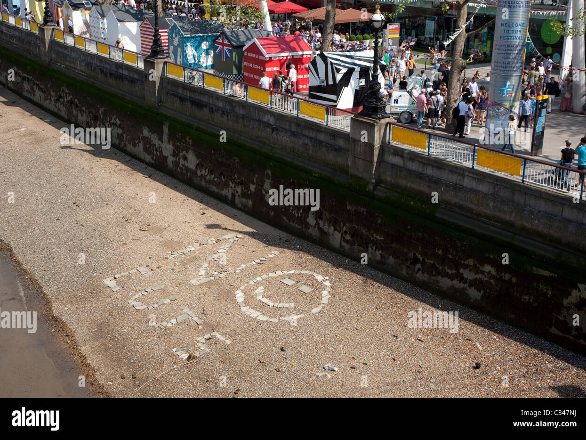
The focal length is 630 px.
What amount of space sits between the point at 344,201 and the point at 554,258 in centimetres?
644

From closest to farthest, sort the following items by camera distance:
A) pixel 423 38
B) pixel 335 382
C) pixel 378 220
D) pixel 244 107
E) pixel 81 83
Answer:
pixel 335 382 → pixel 378 220 → pixel 244 107 → pixel 81 83 → pixel 423 38

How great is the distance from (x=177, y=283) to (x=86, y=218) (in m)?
5.88

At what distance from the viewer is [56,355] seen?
50.2 feet

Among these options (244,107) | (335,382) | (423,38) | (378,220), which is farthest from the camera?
(423,38)

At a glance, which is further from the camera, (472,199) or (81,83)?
(81,83)

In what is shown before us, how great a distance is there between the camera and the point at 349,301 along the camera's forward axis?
1661 cm

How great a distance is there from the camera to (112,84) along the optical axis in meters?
29.3

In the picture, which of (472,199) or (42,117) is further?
(42,117)

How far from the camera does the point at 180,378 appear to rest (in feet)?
46.5

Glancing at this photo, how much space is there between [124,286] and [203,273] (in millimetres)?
2229

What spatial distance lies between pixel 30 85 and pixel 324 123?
22.8 m

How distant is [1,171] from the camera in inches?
1030

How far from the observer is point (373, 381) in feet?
45.3

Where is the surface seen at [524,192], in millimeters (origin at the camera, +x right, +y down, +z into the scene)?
(5448, -638, 14927)

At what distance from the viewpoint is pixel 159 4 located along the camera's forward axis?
1577 inches

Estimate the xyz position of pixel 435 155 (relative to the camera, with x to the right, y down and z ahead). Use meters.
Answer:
(3.74, -1.69, 16.68)

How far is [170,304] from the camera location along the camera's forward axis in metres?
17.0

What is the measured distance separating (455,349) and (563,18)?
2716 cm

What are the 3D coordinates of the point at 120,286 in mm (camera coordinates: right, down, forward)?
(-4881, 1874, 17962)

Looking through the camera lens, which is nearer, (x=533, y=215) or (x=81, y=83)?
(x=533, y=215)

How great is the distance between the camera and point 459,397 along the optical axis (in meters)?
13.3
